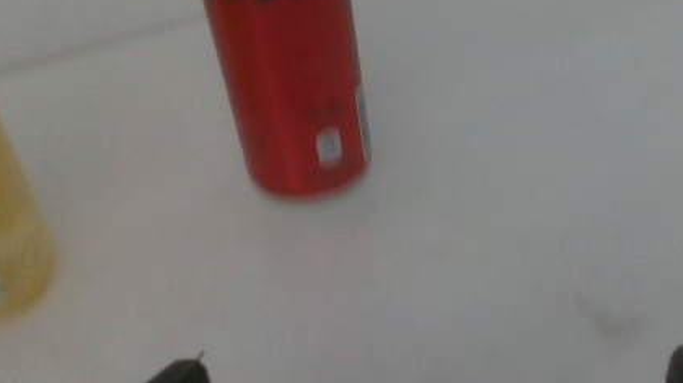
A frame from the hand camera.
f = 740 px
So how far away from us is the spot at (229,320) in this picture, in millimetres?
279

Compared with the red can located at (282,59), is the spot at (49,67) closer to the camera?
no

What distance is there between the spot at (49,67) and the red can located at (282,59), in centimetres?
26.8

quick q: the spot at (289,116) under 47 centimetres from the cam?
yes

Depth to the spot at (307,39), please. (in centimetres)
27.2

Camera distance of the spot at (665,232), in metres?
0.286

